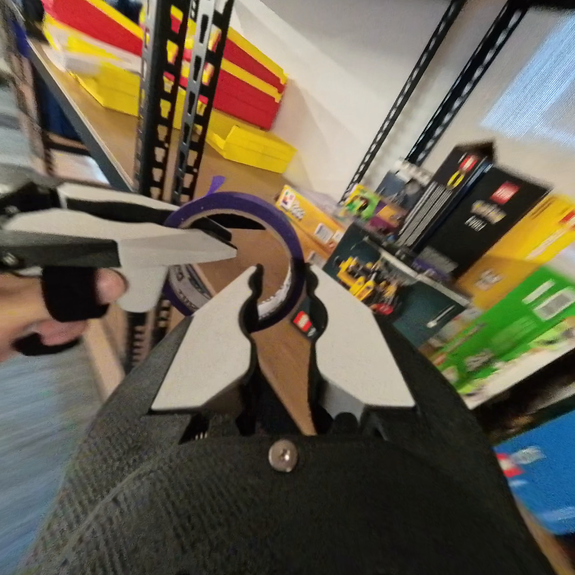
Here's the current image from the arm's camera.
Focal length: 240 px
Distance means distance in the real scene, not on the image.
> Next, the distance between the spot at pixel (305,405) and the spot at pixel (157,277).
About 6.8 inches
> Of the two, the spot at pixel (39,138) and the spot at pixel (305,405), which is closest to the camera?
The spot at pixel (305,405)
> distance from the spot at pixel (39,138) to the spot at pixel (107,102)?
About 43.1 inches
